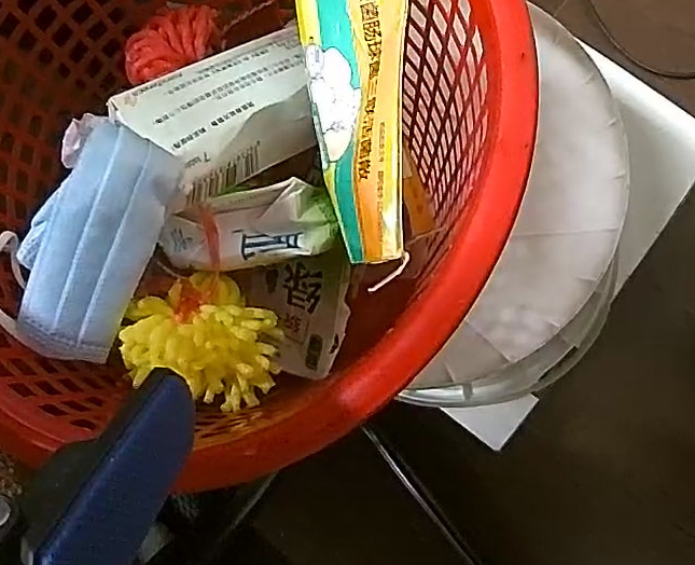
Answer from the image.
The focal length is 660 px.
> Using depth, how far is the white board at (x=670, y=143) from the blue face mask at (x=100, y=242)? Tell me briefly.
Close to 52.3 centimeters.
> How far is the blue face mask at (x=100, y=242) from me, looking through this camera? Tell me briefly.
About 18.4 centimeters.
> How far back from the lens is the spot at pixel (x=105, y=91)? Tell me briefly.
The camera is 26.9 centimeters from the spot at pixel (x=105, y=91).
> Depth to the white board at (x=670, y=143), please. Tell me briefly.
Roughly 54.2 centimeters from the viewpoint.
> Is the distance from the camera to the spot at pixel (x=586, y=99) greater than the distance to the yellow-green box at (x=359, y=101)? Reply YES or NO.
YES
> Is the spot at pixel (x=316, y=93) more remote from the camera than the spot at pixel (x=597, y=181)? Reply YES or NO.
NO
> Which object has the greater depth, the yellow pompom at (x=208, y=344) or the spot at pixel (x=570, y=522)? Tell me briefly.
The farther one is the spot at pixel (x=570, y=522).
